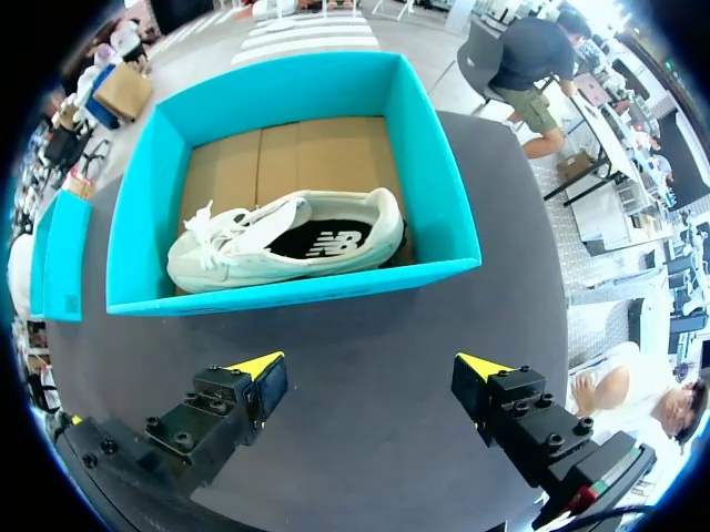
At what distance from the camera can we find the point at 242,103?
0.788 ft

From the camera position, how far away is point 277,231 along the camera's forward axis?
176mm

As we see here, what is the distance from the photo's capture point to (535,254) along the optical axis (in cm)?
34.3

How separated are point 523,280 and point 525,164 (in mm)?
260

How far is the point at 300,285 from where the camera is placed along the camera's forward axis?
15.1 cm

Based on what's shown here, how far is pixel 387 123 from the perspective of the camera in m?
0.32

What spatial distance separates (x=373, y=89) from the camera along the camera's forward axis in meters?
0.27

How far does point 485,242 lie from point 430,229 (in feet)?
0.46

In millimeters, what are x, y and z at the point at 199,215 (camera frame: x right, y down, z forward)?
(-186, -62, 199)

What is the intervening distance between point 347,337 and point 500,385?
0.23 meters

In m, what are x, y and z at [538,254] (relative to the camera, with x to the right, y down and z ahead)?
(0.305, -0.034, 0.344)

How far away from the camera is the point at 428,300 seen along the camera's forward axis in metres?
0.30

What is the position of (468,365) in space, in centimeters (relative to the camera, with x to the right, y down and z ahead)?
(4.3, 4.0, 9.0)

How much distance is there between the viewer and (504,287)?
323 mm

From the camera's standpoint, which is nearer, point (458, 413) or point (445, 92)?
point (458, 413)

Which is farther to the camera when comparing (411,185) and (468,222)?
(411,185)

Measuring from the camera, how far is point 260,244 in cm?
17.6

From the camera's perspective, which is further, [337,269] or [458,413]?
[458,413]

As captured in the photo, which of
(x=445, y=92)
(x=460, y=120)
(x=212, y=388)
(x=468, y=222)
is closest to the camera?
(x=212, y=388)

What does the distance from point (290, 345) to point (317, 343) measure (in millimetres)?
36

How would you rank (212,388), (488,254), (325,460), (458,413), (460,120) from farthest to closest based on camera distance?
(460,120) → (488,254) → (458,413) → (325,460) → (212,388)

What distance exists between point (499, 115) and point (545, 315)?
6.214 ft

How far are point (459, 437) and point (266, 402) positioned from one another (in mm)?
333
